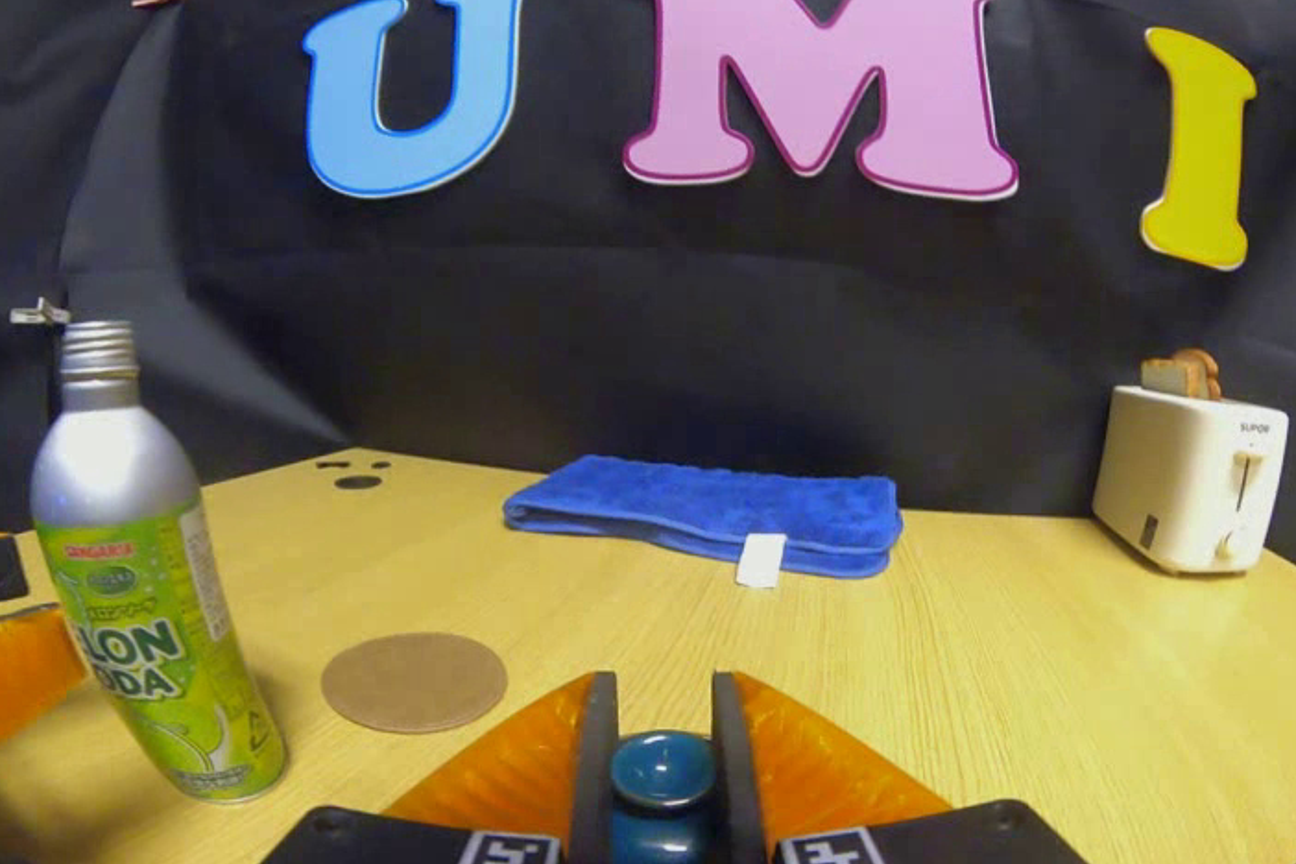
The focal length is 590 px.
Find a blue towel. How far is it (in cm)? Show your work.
Location: (695, 508)
Edges: (508, 500), (899, 529)
Apparent size = sqrt((899 - 508)^2 + (529 - 500)^2) = 392 px
Physical size: about 35.0 cm
Depth = focal length * physical size / apparent size = 590 * 35.0 / 392 = 52.7 cm
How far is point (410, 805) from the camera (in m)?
0.07
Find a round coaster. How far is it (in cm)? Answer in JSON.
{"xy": [423, 680], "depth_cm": 26.0}
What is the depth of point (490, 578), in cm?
40.7
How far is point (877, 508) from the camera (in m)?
0.52
